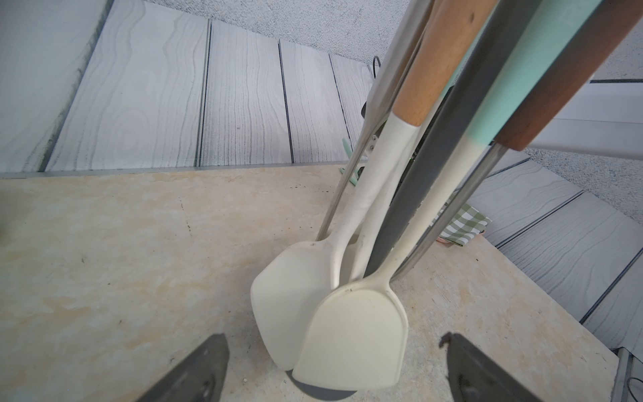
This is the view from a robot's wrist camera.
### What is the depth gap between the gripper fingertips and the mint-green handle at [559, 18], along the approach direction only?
3 cm forward.

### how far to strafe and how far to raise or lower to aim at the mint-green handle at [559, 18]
8 cm right and 11 cm up in the end effector's frame.

